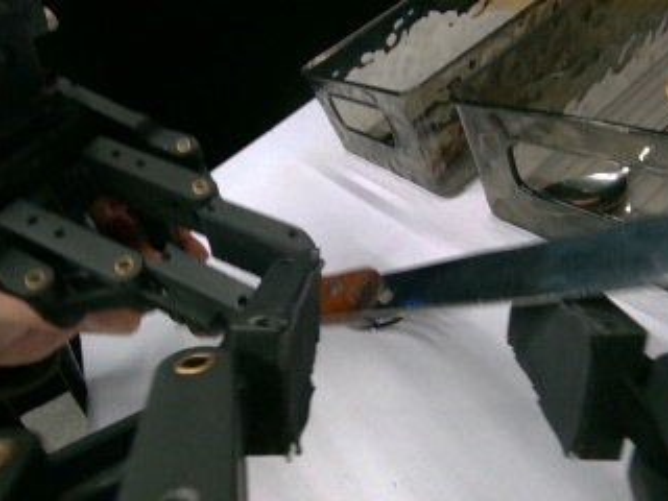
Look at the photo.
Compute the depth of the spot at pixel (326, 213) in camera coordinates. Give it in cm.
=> 34.3 centimetres, roughly.
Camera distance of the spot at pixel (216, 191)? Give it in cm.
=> Estimated at 14.7 centimetres.
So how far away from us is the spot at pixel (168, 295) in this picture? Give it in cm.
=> 13.2 centimetres.
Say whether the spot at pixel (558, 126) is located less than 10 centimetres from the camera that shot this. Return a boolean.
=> false
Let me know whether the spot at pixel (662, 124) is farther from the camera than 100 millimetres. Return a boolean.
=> true
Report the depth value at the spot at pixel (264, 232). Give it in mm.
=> About 137 millimetres from the camera.
